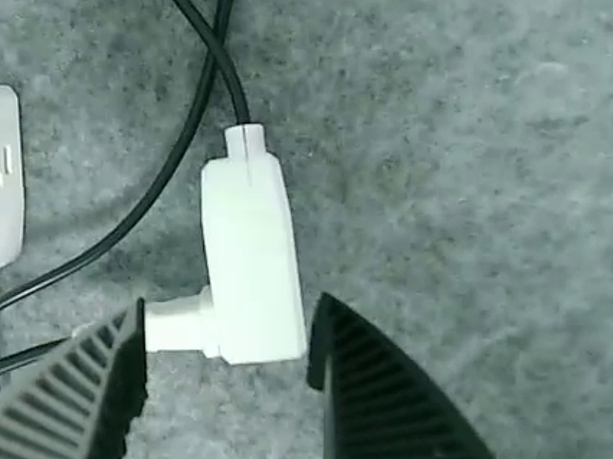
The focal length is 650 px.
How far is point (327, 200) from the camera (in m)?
0.176
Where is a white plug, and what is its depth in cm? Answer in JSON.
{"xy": [252, 239], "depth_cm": 15.2}
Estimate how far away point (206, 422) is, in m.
0.191
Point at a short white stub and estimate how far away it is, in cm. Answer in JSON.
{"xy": [174, 325], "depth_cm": 15.9}
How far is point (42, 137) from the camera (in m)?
0.185
